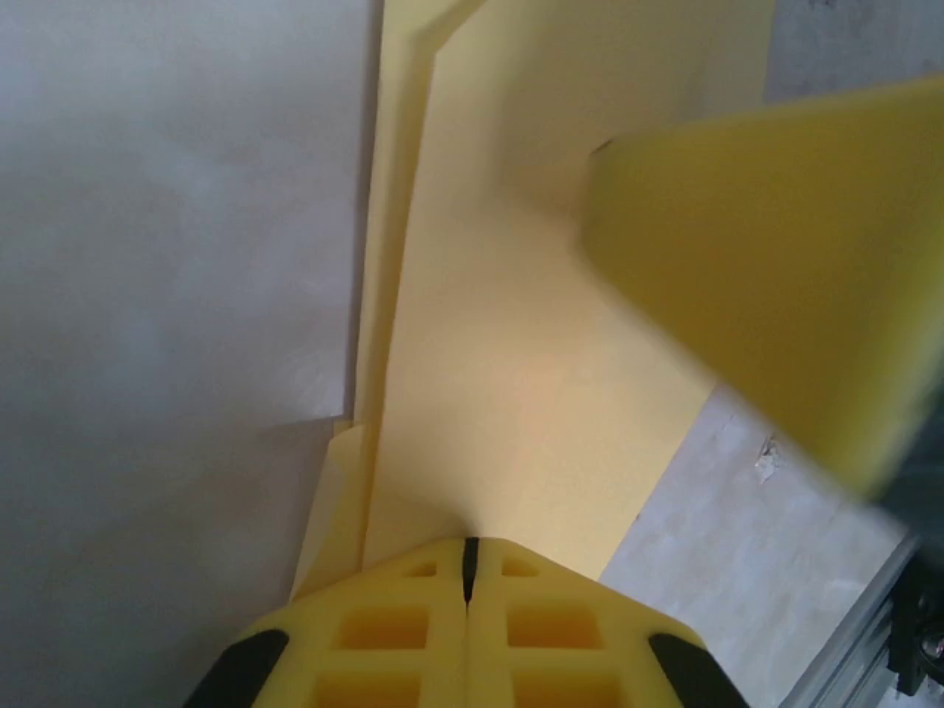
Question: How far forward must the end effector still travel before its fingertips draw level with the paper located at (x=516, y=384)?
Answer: 1.4cm

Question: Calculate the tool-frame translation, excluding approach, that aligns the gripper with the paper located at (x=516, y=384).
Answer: right by 0.8cm, then up by 2.7cm

